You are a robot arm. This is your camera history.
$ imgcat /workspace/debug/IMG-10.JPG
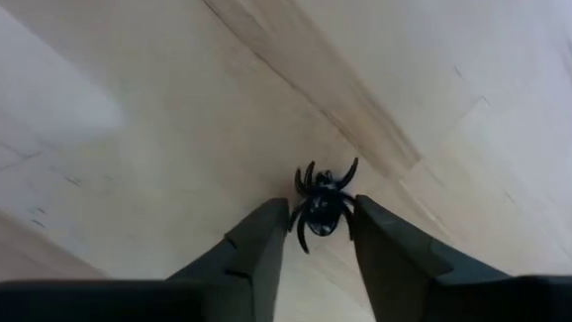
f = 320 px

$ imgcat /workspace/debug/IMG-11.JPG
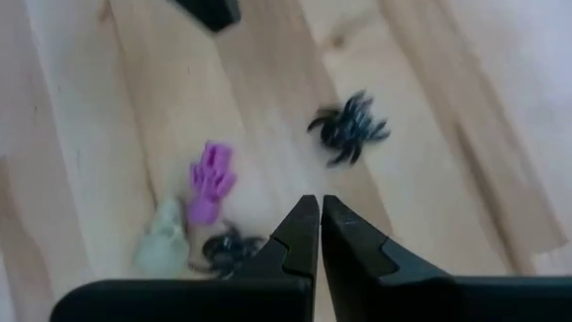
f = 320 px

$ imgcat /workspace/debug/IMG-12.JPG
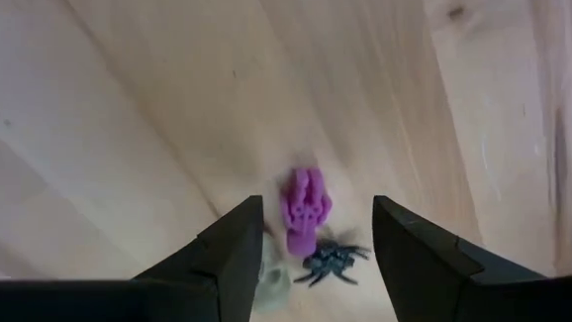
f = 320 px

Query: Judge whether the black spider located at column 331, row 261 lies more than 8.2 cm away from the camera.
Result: yes
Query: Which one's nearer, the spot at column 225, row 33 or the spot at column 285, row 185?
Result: The spot at column 225, row 33 is the nearer one.
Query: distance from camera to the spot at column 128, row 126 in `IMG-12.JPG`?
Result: Looks like 10.3 cm.
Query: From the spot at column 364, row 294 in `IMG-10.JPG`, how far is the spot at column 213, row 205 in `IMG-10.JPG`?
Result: That's roughly 6.8 cm.
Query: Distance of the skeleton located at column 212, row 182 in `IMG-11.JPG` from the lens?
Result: 13.3 cm, roughly.
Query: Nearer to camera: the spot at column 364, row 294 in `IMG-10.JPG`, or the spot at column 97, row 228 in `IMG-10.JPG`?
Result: The spot at column 97, row 228 in `IMG-10.JPG` is closer to the camera.
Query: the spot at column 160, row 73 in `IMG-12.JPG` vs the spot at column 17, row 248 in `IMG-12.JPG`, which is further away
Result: The spot at column 17, row 248 in `IMG-12.JPG`, it's more distant.
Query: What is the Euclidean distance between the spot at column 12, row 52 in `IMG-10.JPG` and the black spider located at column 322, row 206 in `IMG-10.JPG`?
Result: About 9.3 cm apart.
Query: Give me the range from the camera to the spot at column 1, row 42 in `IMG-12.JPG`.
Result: Estimated at 8.9 cm.
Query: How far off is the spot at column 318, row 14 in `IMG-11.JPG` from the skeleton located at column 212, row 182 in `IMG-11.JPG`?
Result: The distance is about 8.8 cm.
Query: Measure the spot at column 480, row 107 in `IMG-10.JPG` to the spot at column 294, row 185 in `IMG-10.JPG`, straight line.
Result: roughly 7.2 cm
